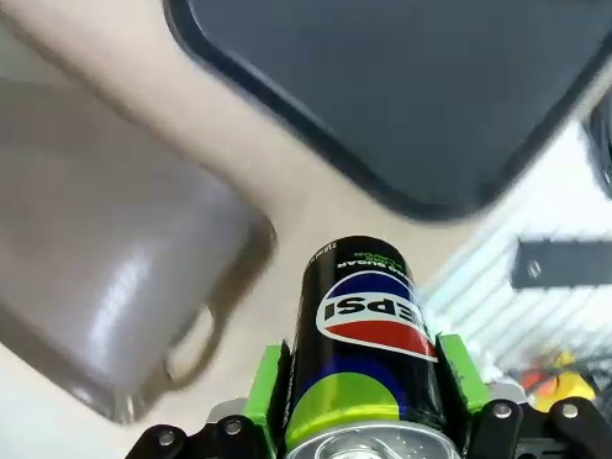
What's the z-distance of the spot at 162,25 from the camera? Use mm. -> Looks like 264 millimetres.
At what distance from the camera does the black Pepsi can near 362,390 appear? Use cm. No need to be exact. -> I'd say 11 centimetres.
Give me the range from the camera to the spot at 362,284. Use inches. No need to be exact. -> I'd estimate 6 inches.
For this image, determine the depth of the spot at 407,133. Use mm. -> 285 millimetres from the camera.
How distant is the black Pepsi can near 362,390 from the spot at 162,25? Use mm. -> Roughly 259 millimetres in a straight line.
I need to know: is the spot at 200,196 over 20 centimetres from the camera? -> Yep.
